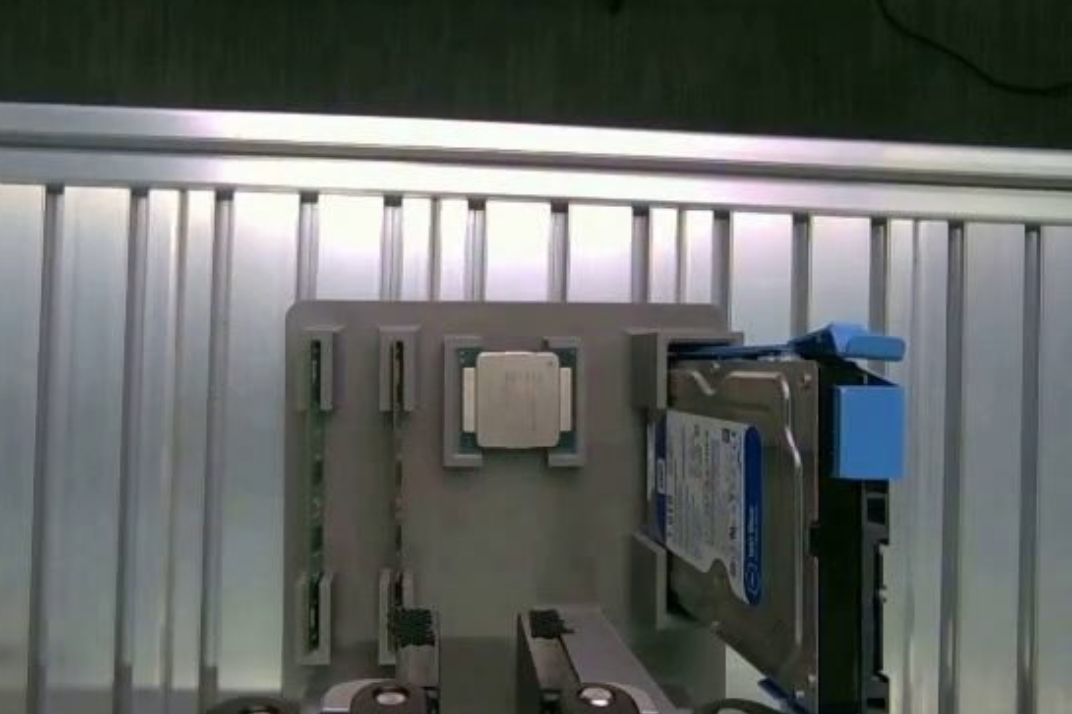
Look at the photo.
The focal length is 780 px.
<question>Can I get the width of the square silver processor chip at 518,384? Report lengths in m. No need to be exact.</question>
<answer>0.04</answer>
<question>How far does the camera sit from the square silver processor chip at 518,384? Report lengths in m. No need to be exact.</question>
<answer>0.35</answer>
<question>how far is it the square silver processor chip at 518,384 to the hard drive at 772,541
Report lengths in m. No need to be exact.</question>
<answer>0.14</answer>
